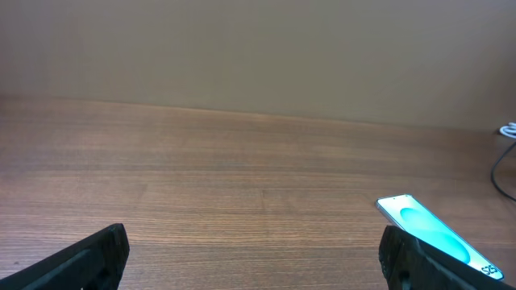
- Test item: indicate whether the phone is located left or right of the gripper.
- Right.
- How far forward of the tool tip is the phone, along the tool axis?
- 9.1 inches.
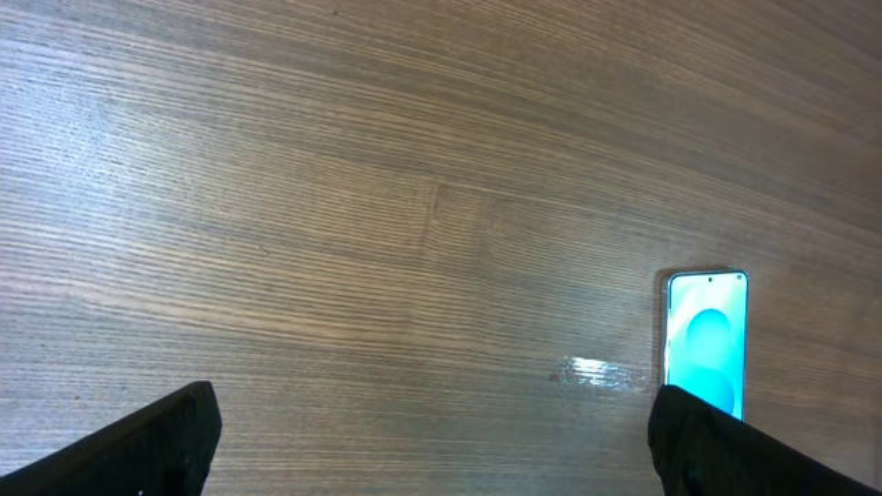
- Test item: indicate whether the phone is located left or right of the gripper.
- Right.
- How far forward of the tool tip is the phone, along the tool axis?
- 7.2 inches.
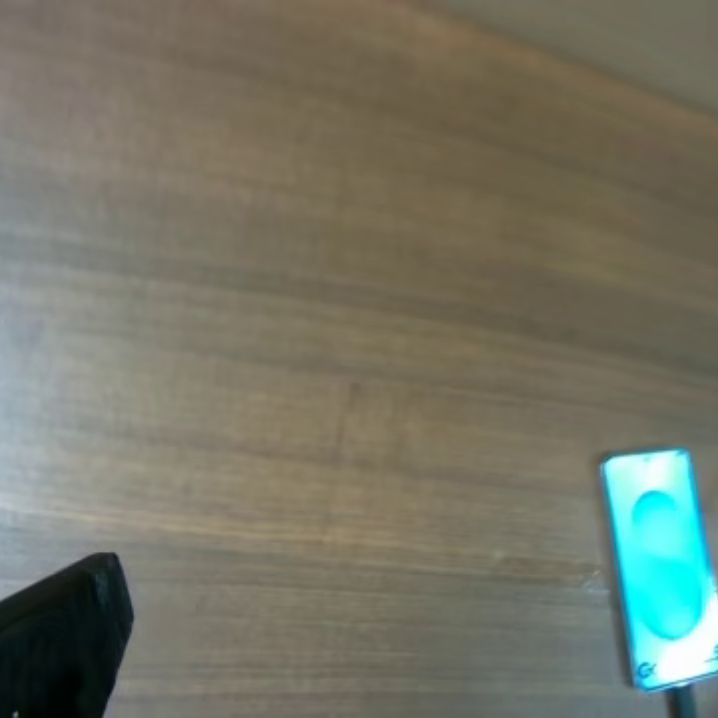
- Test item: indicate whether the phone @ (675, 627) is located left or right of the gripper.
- Right.
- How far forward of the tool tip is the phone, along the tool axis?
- 8.7 inches.
